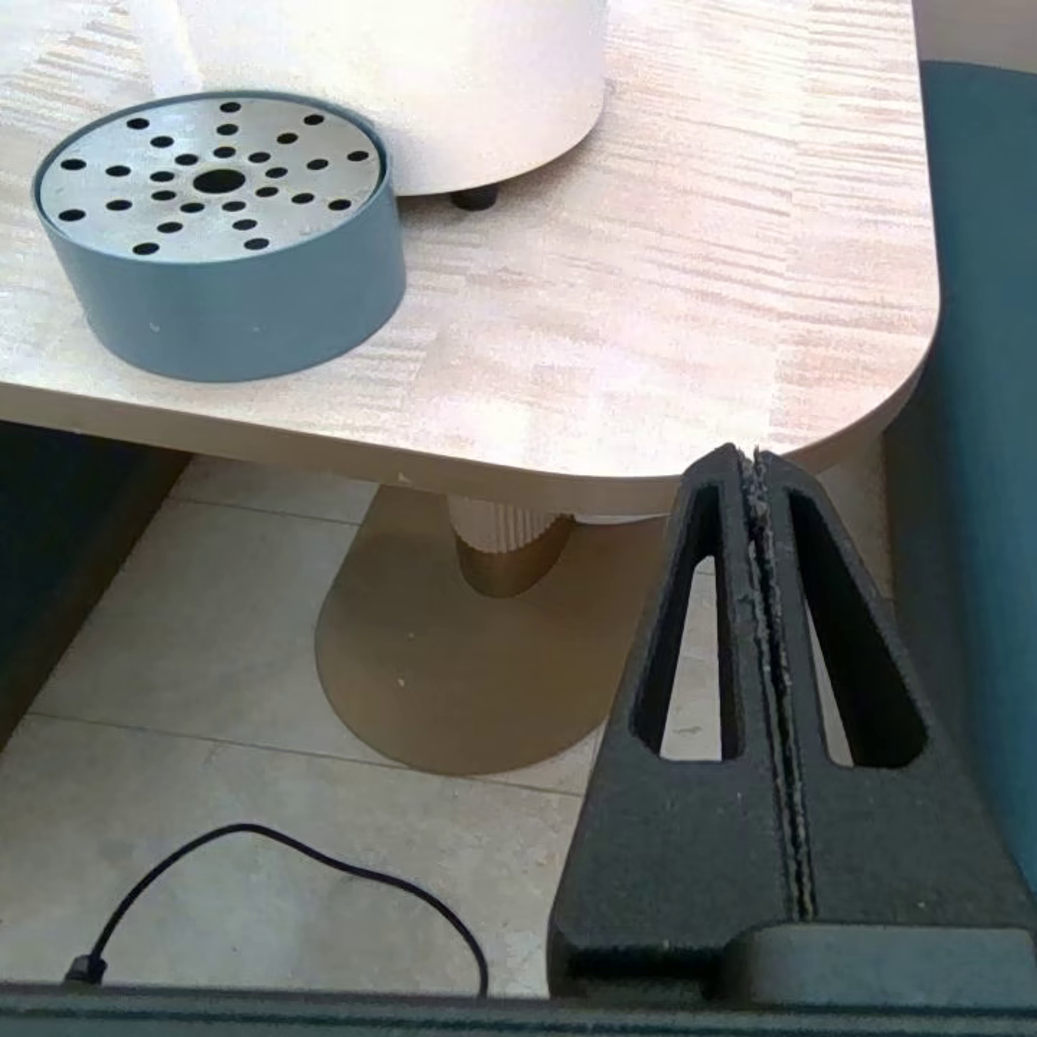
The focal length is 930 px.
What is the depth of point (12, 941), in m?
0.879
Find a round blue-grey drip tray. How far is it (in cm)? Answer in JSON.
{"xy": [212, 196], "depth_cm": 32.0}
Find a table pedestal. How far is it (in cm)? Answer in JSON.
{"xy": [467, 671], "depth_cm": 109.9}
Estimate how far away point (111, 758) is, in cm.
99.7
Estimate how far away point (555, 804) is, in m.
1.009
